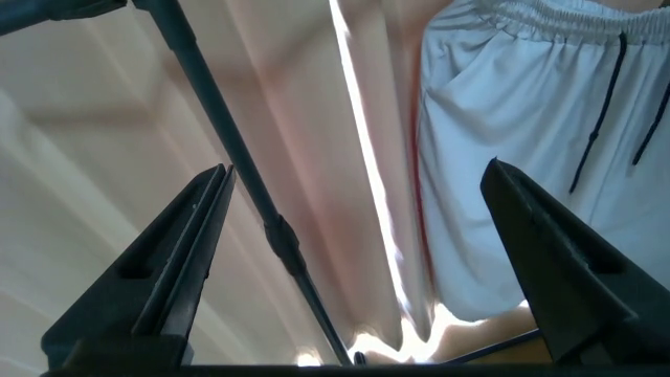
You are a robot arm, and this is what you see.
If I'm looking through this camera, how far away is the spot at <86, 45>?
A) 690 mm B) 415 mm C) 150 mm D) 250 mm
B
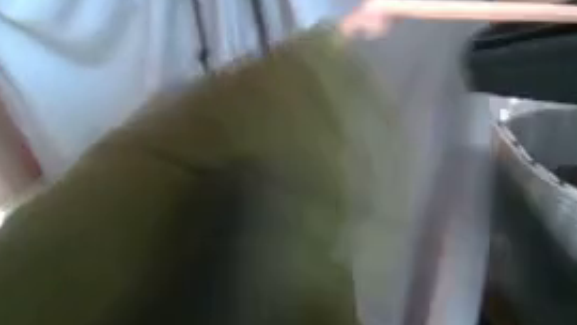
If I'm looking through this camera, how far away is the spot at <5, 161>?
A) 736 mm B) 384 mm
A
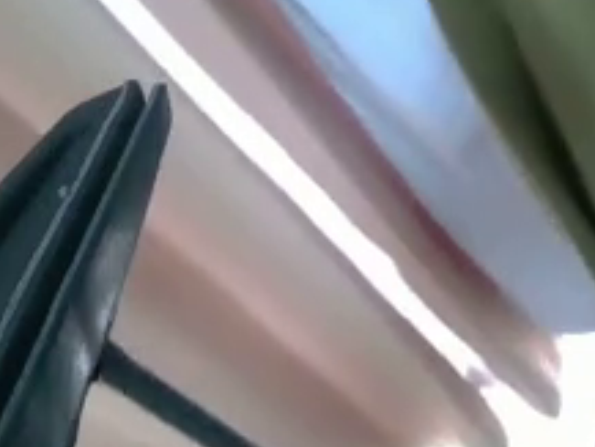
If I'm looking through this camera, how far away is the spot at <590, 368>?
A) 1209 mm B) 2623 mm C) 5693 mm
A
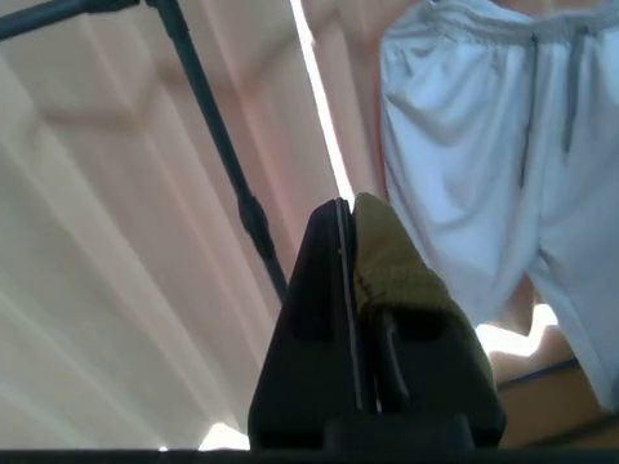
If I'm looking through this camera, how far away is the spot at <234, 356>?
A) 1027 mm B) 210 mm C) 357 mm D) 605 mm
A
